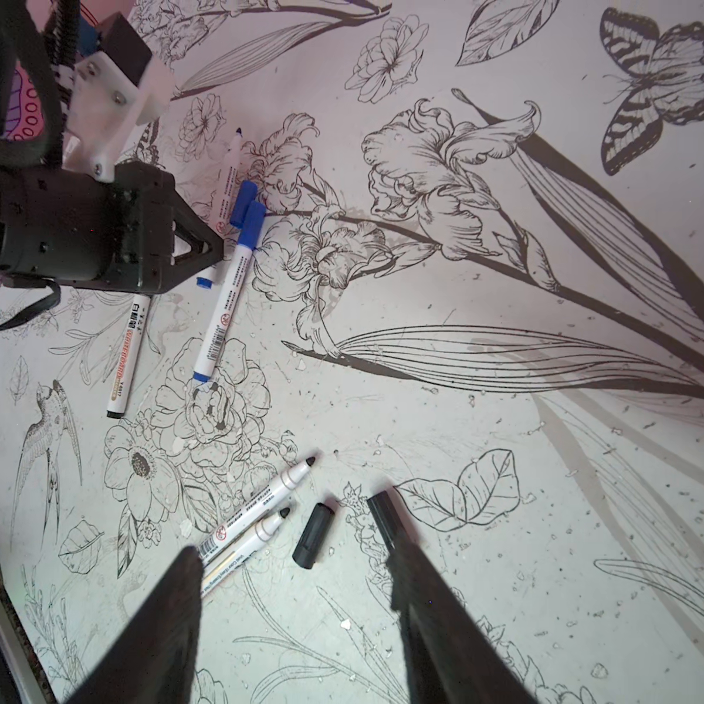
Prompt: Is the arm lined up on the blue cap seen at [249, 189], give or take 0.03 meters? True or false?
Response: false

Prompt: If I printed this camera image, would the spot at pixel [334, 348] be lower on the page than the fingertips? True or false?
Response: false

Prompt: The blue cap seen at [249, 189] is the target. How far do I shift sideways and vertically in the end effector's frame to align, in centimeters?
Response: left: 3.3 centimeters, up: 4.7 centimeters

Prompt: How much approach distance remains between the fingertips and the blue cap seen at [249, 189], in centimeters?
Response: 27.4 centimeters

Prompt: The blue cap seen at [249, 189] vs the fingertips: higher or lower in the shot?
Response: higher

